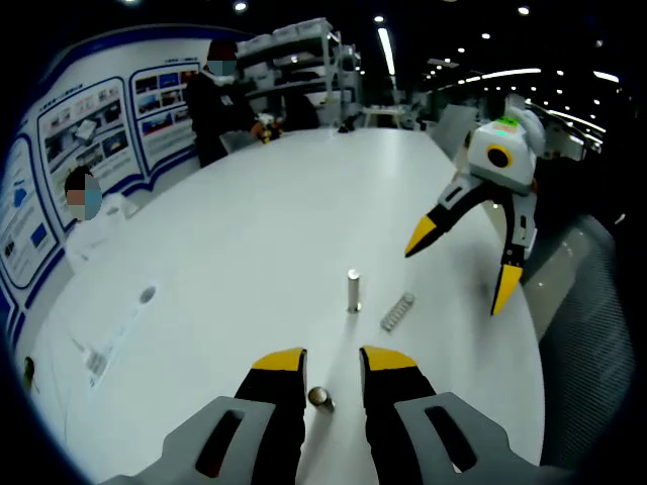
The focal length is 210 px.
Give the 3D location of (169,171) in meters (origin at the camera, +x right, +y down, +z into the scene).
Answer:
(-1.597, -0.763, 1.615)

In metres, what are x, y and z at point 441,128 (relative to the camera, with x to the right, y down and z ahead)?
(0.701, -0.737, 1.050)

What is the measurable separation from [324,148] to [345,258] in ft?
2.503

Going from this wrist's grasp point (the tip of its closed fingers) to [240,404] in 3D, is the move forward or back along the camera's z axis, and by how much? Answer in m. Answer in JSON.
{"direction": "back", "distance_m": 0.066}

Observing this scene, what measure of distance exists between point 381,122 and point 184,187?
512.2 cm

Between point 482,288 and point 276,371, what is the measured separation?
0.939 ft

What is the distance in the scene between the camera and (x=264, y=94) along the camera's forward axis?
2.030m

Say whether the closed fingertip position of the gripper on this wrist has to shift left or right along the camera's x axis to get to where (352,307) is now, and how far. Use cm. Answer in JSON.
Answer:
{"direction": "right", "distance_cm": 2.3}

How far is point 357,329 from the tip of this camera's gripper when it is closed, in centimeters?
11.4

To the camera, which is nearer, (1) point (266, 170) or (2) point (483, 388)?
(2) point (483, 388)

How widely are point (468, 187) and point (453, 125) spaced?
3.556 feet

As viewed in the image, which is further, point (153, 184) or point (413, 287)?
point (153, 184)

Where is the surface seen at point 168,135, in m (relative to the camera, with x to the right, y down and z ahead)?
(-1.587, -1.105, 1.464)

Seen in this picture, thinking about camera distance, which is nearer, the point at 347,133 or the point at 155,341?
the point at 155,341

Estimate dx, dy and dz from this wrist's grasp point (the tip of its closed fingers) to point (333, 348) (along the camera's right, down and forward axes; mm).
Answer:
(1, 47, 91)

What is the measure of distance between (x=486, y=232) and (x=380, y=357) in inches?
14.94

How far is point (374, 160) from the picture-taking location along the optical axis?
0.706 m

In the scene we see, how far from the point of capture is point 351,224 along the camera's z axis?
382 mm

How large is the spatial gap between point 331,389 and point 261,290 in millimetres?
161

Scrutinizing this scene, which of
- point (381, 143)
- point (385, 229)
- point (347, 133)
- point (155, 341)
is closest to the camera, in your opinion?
point (155, 341)

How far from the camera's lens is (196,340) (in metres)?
0.213

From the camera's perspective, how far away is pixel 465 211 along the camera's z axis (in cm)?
20.4

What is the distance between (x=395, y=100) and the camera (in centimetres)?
455.8

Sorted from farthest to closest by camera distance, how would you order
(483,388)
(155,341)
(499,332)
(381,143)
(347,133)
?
(347,133) → (381,143) → (155,341) → (499,332) → (483,388)

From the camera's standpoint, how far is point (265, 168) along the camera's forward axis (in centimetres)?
73.3

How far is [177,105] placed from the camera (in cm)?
142.0

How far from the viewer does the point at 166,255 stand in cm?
36.1
